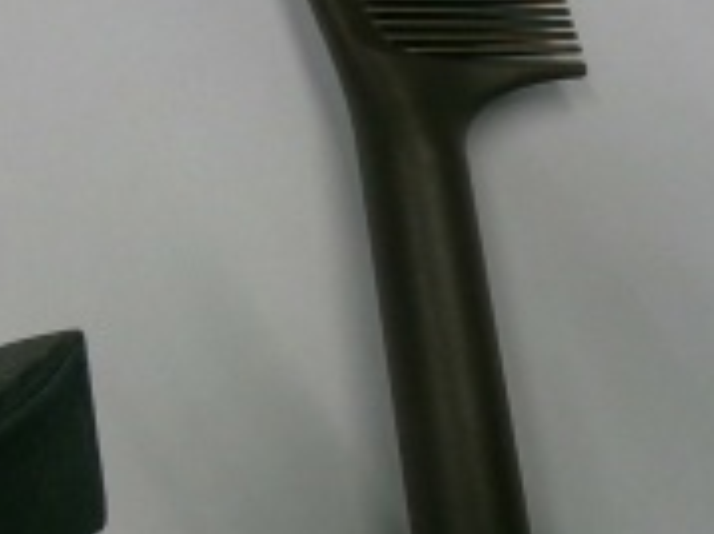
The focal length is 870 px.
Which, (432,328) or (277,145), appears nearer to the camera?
(432,328)

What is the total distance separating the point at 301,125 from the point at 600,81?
5.9 cm

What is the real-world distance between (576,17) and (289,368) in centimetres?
8.9

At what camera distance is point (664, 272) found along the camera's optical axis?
0.528 ft

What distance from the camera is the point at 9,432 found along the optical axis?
0.246ft

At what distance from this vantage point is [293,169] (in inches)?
6.22

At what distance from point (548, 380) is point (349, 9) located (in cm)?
7.4

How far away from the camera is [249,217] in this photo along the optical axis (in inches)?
6.12

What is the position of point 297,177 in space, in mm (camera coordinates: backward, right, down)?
(-158, -10, -16)

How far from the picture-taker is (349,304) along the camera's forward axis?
0.154m

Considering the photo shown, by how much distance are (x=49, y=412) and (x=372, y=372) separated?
7.7 centimetres

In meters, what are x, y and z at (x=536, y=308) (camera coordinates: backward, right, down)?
(-0.157, 0.033, 0.008)

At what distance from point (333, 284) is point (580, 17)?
0.073m

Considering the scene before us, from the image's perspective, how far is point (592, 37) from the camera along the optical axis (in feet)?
0.556

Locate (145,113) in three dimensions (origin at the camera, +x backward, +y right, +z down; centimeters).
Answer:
(-15.8, -3.6, -2.7)

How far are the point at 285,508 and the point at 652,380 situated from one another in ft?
0.232

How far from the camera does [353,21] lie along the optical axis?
15.2cm

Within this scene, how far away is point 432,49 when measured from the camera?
0.152 metres

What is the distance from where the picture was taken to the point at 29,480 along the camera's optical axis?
7.8cm

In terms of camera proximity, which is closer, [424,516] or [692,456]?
[424,516]
